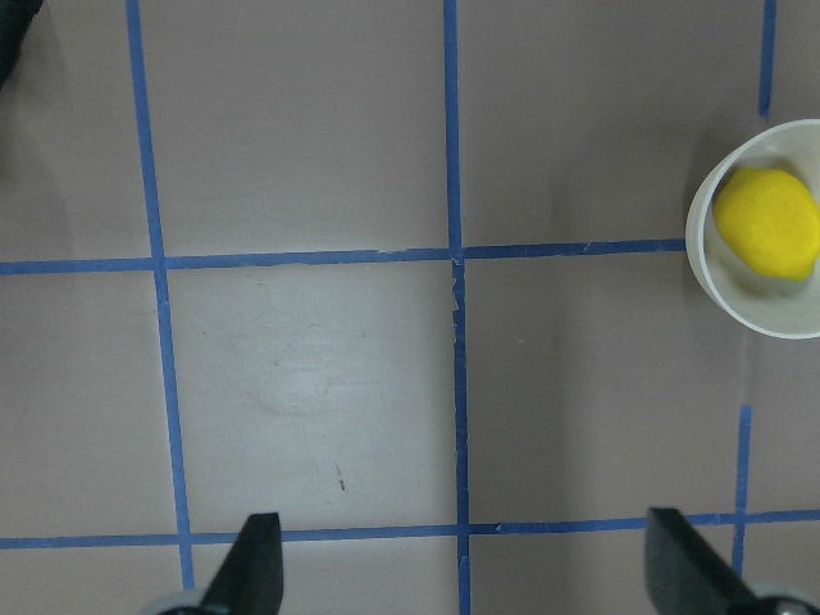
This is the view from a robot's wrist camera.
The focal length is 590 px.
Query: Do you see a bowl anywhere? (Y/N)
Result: Y
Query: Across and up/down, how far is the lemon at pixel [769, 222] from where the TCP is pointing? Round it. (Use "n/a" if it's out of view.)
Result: Approximately 24 centimetres to the right and 9 centimetres up.
